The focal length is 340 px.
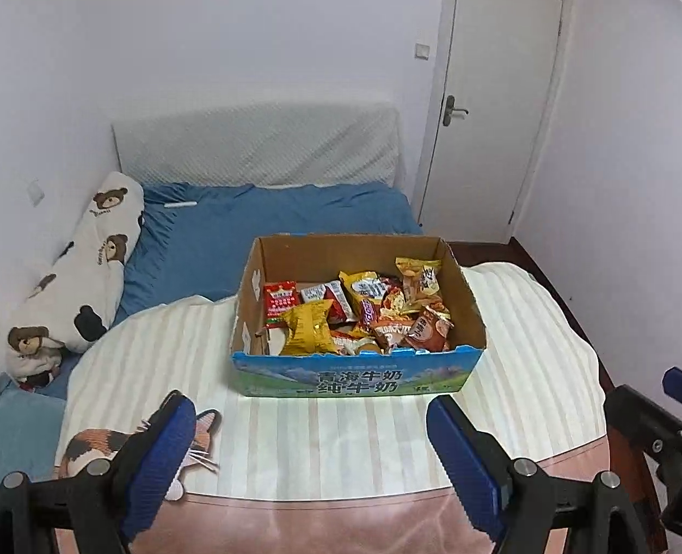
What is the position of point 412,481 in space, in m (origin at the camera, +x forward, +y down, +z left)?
(0.378, 0.267, -0.102)

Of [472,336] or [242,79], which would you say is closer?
[472,336]

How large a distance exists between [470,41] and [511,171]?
0.960 metres

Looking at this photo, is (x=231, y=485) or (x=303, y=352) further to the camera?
(x=303, y=352)

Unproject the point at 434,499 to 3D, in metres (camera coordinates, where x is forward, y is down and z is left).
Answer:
(0.358, 0.287, -0.131)

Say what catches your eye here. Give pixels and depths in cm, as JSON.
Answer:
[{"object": "cardboard box", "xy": [351, 380], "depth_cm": 43.5}]

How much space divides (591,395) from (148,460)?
0.663 metres

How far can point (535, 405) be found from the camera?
0.446 meters

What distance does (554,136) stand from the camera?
178.8cm

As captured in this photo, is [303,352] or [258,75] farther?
[258,75]

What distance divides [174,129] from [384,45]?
1175mm

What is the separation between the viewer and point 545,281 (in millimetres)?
2121

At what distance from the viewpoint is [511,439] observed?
0.406 metres

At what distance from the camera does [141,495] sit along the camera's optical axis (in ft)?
0.204

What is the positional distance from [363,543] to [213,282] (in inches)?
39.51

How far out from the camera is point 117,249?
109.3cm

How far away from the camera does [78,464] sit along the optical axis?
0.314m

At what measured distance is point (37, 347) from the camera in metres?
0.640
